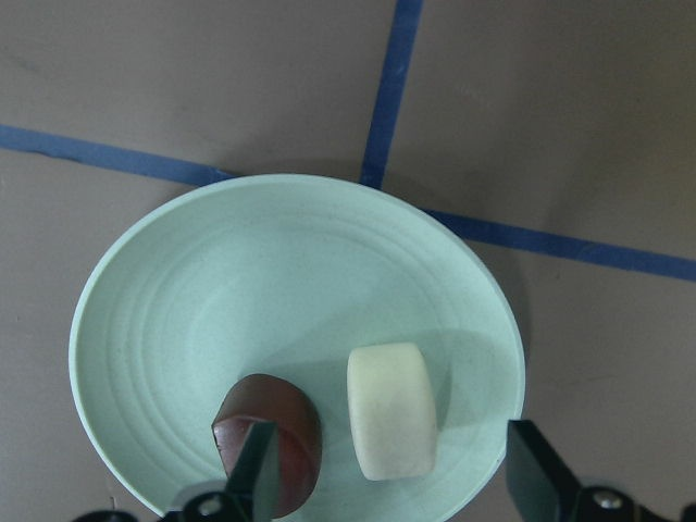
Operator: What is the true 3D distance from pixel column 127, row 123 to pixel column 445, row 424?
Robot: 200 millimeters.
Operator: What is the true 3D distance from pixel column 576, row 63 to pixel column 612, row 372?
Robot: 145 millimeters.
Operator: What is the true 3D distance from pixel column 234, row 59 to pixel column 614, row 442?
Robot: 257 millimeters.
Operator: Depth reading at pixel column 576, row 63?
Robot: 195 millimeters.
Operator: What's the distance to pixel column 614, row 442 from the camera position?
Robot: 258 millimeters.
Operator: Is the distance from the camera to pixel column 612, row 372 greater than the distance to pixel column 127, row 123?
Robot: Yep.
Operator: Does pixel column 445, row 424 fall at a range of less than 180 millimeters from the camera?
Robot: Nope.
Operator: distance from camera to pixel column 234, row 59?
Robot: 196 millimeters.
